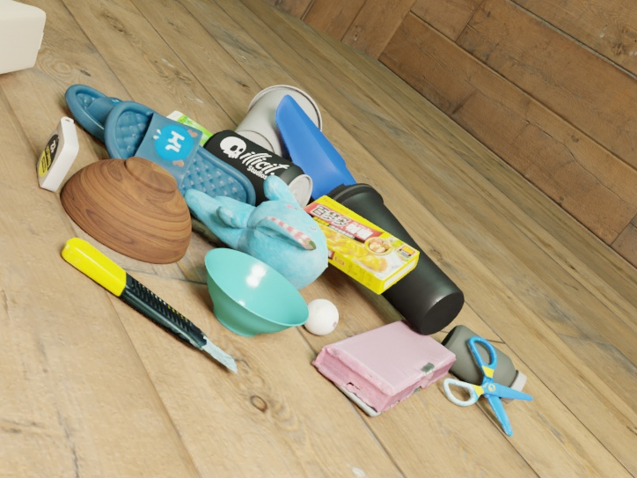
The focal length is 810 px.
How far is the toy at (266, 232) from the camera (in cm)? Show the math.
Edges: (191, 188), (298, 288)
Actual size parallel to the image plane ≈ 16.8 cm
Apparent size = √((298 - 191)² + (288 - 188)²) = 146 px
Distance = focal length · actual size / apparent size = 810 · 16.8 / 146 = 93.2 cm
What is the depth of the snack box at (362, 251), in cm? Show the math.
Edges: (304, 209), (409, 272)
Actual size parallel to the image plane ≈ 14.9 cm
Apparent size = √((409 - 304)² + (272 - 209)²) = 122 px
Distance = focal length · actual size / apparent size = 810 · 14.9 / 122 = 98.9 cm
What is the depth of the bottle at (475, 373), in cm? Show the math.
Edges: (450, 375), (527, 376)
Actual size parallel to the image plane ≈ 9.8 cm
Apparent size = √((527 - 450)² + (376 - 375)²) = 77 px
Distance = focal length · actual size / apparent size = 810 · 9.8 / 77 = 103.1 cm
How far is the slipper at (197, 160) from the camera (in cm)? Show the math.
Edges: (105, 122), (255, 200)
Actual size parallel to the image plane ≈ 20.6 cm
Apparent size = √((255 - 105)² + (200 - 122)²) = 169 px
Distance = focal length · actual size / apparent size = 810 · 20.6 / 169 = 98.7 cm
